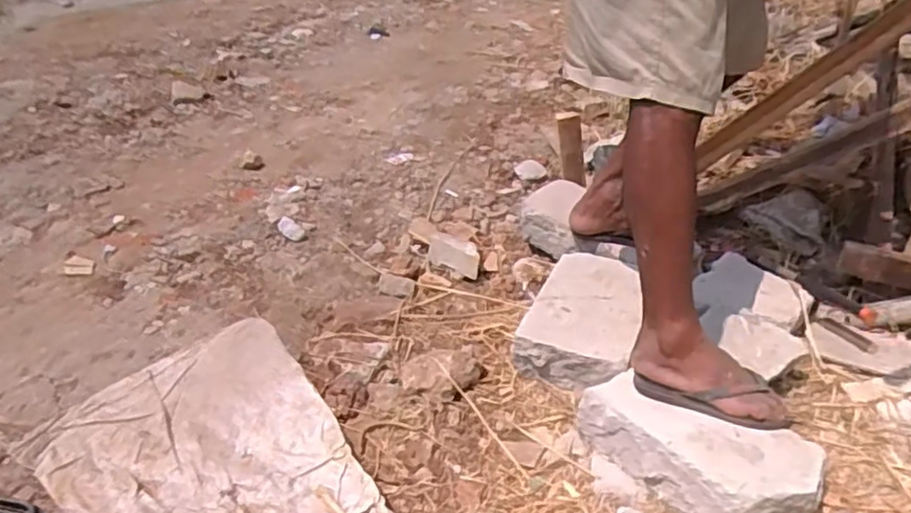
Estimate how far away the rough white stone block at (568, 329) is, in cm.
123.1
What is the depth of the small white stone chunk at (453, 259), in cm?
148.5
